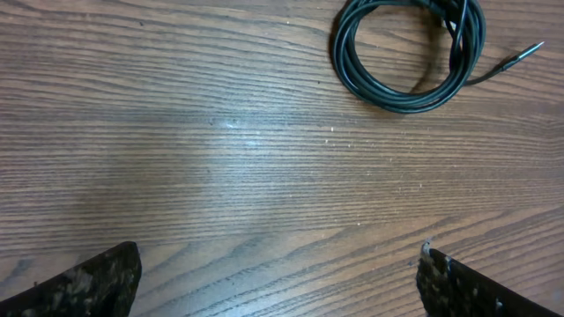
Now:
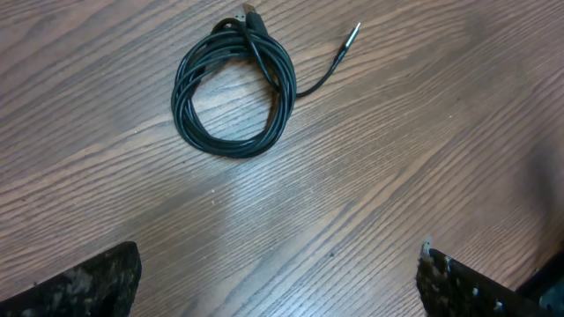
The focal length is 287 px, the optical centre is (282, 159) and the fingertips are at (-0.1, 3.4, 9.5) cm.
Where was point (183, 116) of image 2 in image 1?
[348, 35]
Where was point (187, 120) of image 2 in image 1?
[349, 39]
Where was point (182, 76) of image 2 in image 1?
out of view
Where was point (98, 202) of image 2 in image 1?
[214, 72]
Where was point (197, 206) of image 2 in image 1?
[310, 136]
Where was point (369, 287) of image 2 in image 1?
out of view
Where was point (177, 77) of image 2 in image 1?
out of view
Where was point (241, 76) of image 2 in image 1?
[409, 31]
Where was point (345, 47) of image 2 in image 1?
[517, 59]
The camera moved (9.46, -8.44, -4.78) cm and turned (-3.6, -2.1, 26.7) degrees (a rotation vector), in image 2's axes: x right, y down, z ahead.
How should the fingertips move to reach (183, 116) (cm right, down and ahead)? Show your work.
Same point in image 1: (348, 35)
Lens distortion: small
Without the rotation = (348, 35) rotated by (3.6, 2.1, -26.7) degrees = (291, -7)
Parallax in y = -7 - 116 = -123 px
Pixels from centre = -7 - 159 = -166 px
Depth = (focal length · move down - pixels from centre · move ahead) / parallax = (287 · (-8.44) - (-166) · (-4.78)) / (-123) = (-2422.28 - 793.48) / (-123) = -3215.76 / (-123) = 26.1 cm
Right of the camera = (x - centre x) · depth / focal length = (183 - 282) · 26.1 / 287 = -9.0 cm
Down from the camera = (y - centre y) · depth / focal length = (116 - 159) · 26.1 / 287 = -3.9 cm
Offset = (right, down, depth) - fingertips = (-9.0, -3.9, 26.1) - (-0.1, 3.4, 9.5) = (-8.9, -7.3, 16.6) cm
Would closing now pinch that exact spot? no
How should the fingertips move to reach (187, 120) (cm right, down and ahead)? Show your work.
Same point in image 1: (349, 39)
Lens distortion: small
Without the rotation = (349, 39) rotated by (3.6, 2.1, -26.7) degrees = (294, -4)
Parallax in y = -4 - 120 = -124 px
Pixels from centre = -4 - 159 = -163 px
Depth = (focal length · move down - pixels from centre · move ahead) / parallax = (287 · (-8.44) - (-163) · (-4.78)) / (-124) = (-2422.28 - 779.14) / (-124) = -3201.42 / (-124) = 25.8 cm
Right of the camera = (x - centre x) · depth / focal length = (187 - 282) · 25.8 / 287 = -8.5 cm
Down from the camera = (y - centre y) · depth / focal length = (120 - 159) · 25.8 / 287 = -3.5 cm
Offset = (right, down, depth) - fingertips = (-8.5, -3.5, 25.8) - (-0.1, 3.4, 9.5) = (-8.4, -6.9, 16.3) cm
Would closing now pinch that exact spot? no
